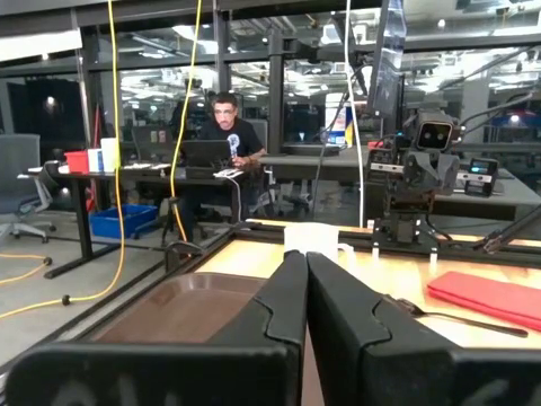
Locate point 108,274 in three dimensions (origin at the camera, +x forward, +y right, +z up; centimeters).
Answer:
(269.5, -121.9, -53.8)

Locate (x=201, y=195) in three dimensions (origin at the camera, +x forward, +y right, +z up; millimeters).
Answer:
(2639, -506, 53)

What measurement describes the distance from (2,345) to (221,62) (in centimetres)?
301.9

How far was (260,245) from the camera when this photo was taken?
0.813 meters

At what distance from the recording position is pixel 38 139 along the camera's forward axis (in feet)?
11.314

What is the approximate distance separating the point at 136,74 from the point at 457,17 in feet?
10.743

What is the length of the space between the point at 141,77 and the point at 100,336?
4.107 metres

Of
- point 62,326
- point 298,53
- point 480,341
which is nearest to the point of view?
point 480,341

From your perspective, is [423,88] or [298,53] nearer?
[298,53]

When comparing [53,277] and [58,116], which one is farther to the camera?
[58,116]

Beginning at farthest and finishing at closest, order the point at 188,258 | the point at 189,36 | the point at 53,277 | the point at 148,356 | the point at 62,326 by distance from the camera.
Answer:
the point at 189,36, the point at 53,277, the point at 62,326, the point at 188,258, the point at 148,356

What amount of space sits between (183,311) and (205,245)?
9.33 inches

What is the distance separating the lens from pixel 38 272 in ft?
8.895

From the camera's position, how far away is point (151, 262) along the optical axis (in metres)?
2.915

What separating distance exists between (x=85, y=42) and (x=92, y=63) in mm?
236

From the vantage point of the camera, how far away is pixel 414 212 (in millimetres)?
729

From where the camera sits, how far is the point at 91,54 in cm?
393.5

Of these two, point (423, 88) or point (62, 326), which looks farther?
point (423, 88)

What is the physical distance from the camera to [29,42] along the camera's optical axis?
401.1 cm

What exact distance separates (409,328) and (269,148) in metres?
1.203

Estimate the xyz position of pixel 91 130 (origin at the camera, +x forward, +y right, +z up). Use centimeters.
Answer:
(398.3, -198.6, 80.6)

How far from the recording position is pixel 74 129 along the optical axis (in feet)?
13.464

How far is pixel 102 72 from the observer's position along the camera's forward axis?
156.52 inches
